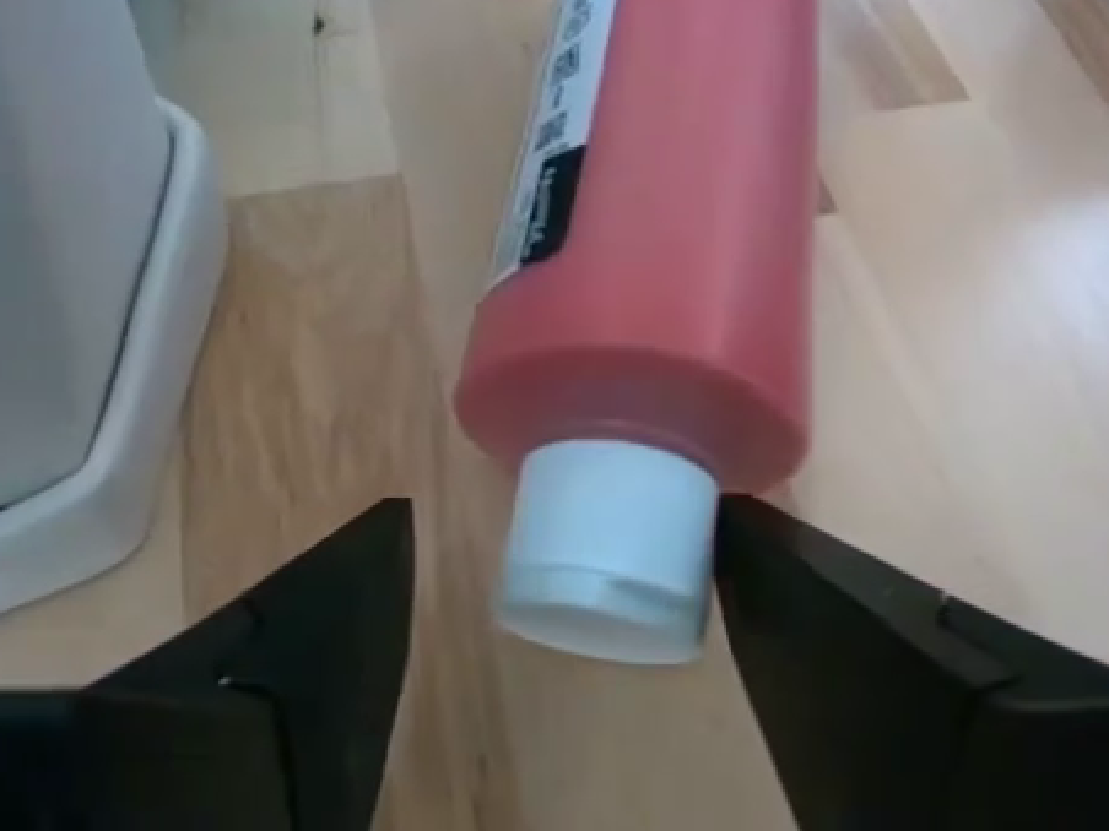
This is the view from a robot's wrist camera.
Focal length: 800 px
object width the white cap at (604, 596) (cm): 2.6
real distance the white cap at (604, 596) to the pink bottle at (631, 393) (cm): 2.5
